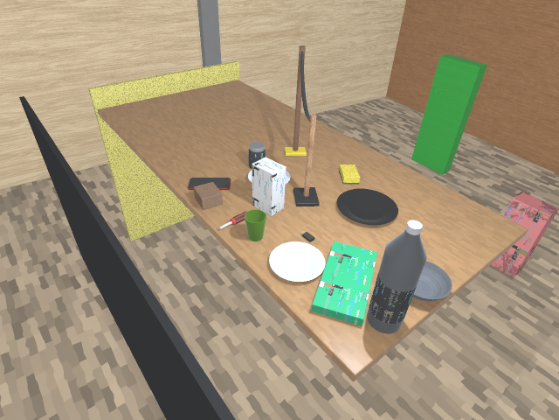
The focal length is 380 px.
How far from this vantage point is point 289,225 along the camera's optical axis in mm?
1244

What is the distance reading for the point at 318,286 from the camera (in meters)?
1.002

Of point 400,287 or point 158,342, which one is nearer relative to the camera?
point 400,287

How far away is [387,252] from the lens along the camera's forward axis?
0.813 metres

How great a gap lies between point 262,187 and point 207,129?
696mm

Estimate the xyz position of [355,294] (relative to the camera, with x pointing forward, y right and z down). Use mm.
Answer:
(984, 197, 220)

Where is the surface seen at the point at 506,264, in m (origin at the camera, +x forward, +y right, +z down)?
(2.320, 1.397, 0.336)

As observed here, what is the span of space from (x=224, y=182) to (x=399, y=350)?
1244 millimetres

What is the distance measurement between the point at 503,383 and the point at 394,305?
53.31 inches

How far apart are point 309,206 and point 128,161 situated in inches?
52.04

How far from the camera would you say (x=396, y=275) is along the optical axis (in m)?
0.807

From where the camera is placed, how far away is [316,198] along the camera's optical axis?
1346 mm

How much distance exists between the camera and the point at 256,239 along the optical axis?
1168 millimetres

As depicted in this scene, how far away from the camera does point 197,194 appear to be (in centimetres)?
129.3

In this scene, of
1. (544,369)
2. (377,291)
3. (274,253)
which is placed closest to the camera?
(377,291)

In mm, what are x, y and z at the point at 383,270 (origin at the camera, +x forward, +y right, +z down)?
(835, 232, 135)

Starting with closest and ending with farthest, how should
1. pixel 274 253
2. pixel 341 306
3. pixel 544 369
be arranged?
pixel 341 306, pixel 274 253, pixel 544 369

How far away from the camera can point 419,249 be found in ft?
2.567

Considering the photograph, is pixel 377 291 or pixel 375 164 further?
pixel 375 164

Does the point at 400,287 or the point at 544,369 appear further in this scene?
the point at 544,369

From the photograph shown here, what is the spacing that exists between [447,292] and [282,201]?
58.1 cm

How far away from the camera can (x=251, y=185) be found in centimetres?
142.5

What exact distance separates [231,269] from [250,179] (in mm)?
1018
